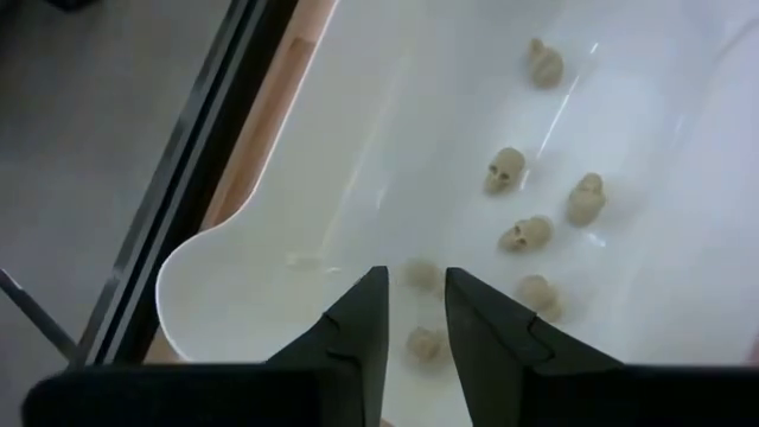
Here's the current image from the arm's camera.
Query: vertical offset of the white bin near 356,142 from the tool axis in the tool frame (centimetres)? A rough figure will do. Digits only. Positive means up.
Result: 3
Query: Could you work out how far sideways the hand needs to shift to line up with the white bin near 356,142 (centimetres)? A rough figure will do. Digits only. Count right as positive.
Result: -2
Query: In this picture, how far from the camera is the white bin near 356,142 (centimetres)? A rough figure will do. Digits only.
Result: 18
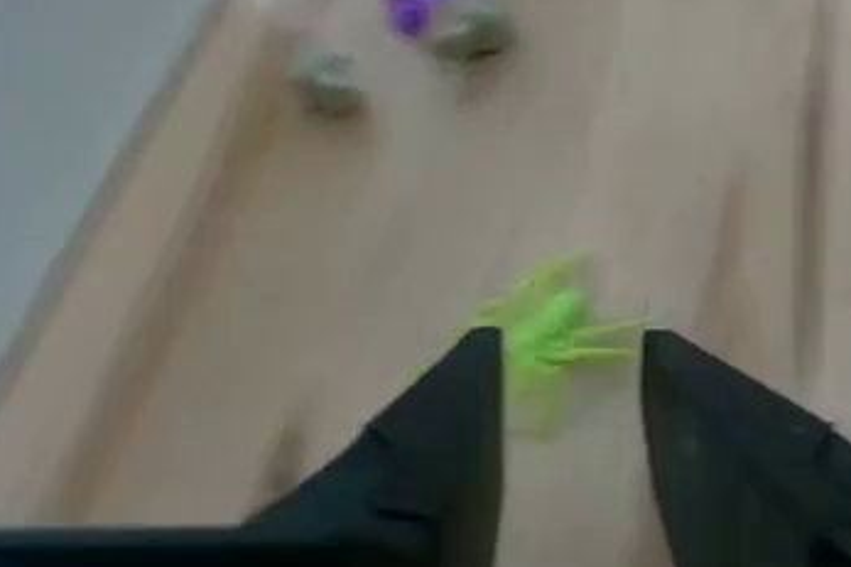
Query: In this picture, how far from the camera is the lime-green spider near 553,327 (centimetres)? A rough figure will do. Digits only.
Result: 14
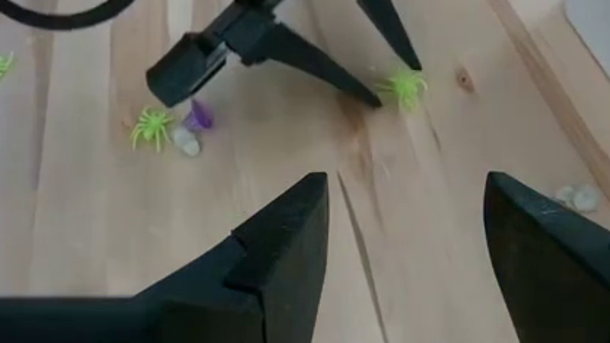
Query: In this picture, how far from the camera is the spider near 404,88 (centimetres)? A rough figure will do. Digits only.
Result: 27
